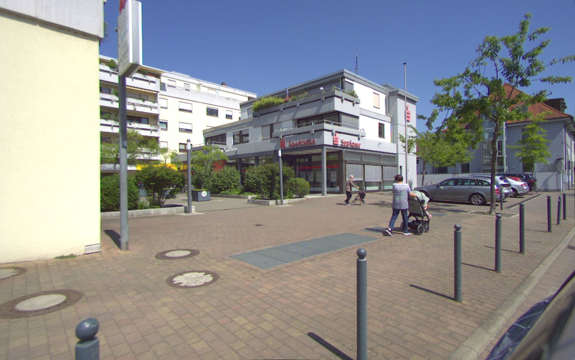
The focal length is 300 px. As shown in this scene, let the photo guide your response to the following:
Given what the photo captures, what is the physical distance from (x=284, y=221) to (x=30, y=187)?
6450mm

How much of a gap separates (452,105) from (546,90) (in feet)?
9.88

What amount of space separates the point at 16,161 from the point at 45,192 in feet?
2.00

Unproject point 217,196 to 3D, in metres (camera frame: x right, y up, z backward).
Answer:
(-5.67, -1.68, -25.53)

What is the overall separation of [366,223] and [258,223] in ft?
11.0

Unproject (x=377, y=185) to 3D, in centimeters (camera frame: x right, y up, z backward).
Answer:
(837, -73, -2647)

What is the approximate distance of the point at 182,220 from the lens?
392 inches

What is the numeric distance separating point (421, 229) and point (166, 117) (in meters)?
37.1

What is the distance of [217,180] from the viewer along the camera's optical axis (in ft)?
85.3

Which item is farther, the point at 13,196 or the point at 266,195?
the point at 266,195

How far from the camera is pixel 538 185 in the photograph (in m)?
29.5

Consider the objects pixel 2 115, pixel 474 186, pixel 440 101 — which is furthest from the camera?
pixel 474 186

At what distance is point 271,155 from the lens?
25567mm

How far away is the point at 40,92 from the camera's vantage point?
5007 millimetres

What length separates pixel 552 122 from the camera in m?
31.1

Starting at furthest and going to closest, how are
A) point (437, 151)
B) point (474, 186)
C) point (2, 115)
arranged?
1. point (437, 151)
2. point (474, 186)
3. point (2, 115)

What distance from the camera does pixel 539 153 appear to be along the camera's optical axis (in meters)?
25.3

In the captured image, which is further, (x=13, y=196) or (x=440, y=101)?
(x=440, y=101)

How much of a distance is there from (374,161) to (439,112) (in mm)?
12582

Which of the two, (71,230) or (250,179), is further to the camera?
(250,179)

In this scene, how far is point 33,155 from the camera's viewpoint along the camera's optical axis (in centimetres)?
495

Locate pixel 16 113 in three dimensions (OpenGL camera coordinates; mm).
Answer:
(-4314, 985, -4807)

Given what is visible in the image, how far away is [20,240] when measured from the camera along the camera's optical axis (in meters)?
4.80
